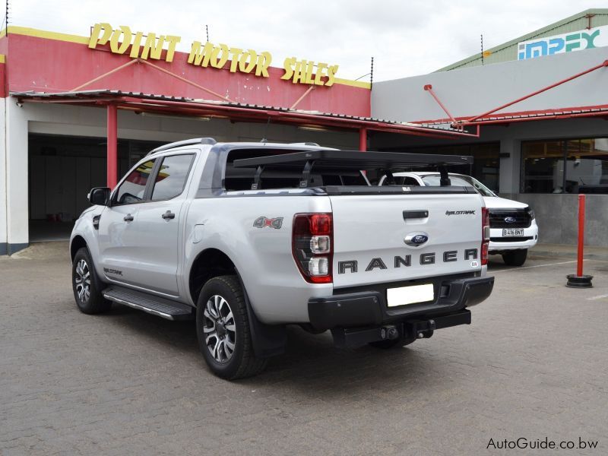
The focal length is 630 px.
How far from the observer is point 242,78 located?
17.5 metres

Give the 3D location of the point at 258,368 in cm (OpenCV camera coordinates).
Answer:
(-34, 105, 469)

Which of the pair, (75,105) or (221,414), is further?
(75,105)

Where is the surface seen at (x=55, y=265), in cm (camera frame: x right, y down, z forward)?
(-488, 74, 1233)

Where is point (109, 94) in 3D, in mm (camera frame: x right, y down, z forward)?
(-3620, -2486, 11688)

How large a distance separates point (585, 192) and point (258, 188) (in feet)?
46.7

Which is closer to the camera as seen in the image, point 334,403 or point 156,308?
point 334,403

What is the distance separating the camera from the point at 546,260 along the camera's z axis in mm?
13852

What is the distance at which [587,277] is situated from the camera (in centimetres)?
970

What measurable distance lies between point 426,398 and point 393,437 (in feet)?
2.57

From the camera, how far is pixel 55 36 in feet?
46.8

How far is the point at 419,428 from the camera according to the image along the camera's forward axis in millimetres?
3889

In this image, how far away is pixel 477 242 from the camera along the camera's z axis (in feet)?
16.4

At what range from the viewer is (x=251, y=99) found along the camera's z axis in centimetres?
1772

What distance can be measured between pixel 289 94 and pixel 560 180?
8.03 m

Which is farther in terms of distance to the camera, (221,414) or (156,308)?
(156,308)

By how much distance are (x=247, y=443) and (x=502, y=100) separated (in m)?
15.5

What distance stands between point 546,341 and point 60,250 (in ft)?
36.8

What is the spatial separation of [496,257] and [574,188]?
432cm

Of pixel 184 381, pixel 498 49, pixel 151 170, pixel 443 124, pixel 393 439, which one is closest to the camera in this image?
pixel 393 439

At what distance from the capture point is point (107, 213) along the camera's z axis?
22.3ft

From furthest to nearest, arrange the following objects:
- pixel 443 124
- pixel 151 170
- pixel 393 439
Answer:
pixel 443 124 → pixel 151 170 → pixel 393 439

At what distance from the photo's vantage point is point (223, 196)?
4.89 metres
